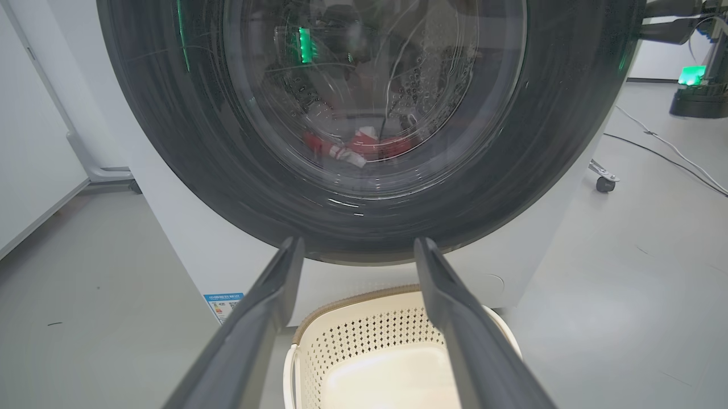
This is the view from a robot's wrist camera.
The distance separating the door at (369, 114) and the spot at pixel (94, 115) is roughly 98 centimeters.
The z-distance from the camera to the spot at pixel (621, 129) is 142 centimeters.
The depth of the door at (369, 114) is 37 centimeters.
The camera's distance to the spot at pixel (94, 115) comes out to 82 centimeters.
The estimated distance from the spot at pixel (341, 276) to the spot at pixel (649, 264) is 79 centimeters.
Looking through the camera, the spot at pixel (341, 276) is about 43 centimeters away.
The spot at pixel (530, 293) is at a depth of 60 centimeters.
